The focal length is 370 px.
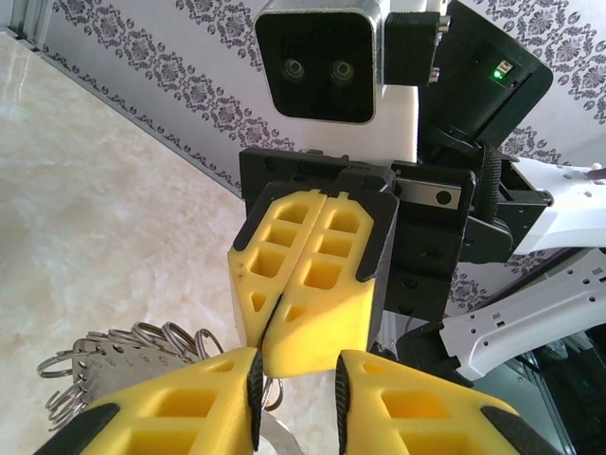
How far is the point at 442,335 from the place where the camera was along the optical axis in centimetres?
44.5

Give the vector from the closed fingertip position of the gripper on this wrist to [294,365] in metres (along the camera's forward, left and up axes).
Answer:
(0.016, 0.001, -0.005)

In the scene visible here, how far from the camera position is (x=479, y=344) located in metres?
0.417

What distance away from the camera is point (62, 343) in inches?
13.31

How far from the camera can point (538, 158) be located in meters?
0.617

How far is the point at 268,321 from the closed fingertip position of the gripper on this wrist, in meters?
0.019

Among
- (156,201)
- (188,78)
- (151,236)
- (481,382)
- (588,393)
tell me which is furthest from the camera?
(588,393)

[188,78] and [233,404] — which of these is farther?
[188,78]

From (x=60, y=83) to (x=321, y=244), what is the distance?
2.040 ft

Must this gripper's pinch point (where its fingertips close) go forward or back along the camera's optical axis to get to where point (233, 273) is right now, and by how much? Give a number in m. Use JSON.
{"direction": "forward", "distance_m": 0.027}

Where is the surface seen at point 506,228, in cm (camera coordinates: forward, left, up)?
(23.5, -13.3, 0.1)

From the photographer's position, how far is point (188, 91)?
2.163ft

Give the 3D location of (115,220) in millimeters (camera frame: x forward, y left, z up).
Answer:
(464, 227, 13)

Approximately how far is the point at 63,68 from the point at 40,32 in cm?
6.8

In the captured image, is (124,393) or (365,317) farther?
(365,317)

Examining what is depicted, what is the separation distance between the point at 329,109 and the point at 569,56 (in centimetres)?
57.9

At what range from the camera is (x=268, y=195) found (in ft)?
0.476

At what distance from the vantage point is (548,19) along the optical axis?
1.683 ft

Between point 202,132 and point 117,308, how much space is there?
405 millimetres

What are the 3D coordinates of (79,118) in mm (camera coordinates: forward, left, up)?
(543, 320, 164)

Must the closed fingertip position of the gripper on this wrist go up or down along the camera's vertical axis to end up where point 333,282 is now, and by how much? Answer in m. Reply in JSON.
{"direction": "up", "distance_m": 0.018}

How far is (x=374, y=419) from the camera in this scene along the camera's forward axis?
0.061 meters

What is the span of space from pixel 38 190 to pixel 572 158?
30.60 inches

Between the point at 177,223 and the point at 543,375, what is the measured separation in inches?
37.88

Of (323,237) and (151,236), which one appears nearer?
(323,237)

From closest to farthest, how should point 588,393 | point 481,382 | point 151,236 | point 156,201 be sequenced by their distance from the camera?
point 151,236 → point 156,201 → point 481,382 → point 588,393

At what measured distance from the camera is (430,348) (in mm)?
446
